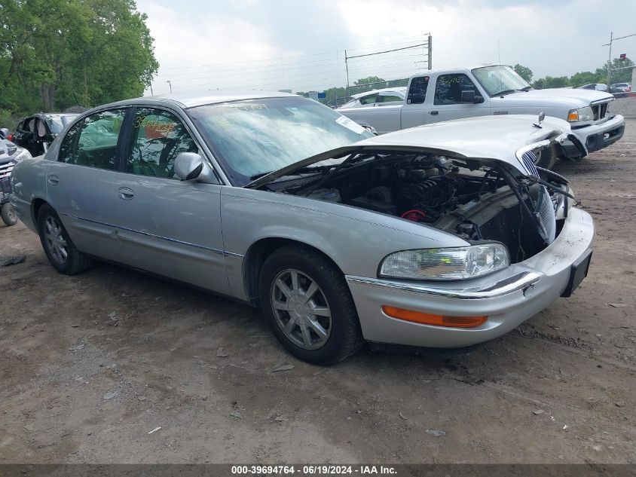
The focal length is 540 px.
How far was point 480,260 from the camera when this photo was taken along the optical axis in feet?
8.97

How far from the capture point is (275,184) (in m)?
3.47

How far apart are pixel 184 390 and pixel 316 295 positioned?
0.96m

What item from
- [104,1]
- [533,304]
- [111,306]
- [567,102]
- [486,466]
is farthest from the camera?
[104,1]

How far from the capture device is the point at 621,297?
3.94 meters

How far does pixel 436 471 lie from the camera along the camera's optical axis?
2366 millimetres

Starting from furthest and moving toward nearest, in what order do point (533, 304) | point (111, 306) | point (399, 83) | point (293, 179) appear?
point (399, 83), point (111, 306), point (293, 179), point (533, 304)

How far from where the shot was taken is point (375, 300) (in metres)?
2.81

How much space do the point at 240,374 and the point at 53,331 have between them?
5.86 ft

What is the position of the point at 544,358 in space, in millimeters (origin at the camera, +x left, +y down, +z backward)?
(-1339, 708, -3200)

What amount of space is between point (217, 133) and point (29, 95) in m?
49.3

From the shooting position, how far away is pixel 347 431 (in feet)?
8.80

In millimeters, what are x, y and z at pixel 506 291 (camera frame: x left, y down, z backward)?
(-925, 259, -2663)

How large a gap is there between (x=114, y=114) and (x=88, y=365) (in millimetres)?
2068

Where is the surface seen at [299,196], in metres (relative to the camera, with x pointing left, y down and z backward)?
(0.11, -0.25, -3.25)

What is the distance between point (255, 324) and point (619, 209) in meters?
4.61

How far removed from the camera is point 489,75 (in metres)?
9.38

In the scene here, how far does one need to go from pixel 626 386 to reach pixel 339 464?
1614 millimetres

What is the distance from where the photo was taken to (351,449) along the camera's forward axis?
2545mm

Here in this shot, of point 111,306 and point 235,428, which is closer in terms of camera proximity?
point 235,428

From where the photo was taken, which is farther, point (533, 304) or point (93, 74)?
point (93, 74)

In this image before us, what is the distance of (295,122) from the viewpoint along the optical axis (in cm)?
418
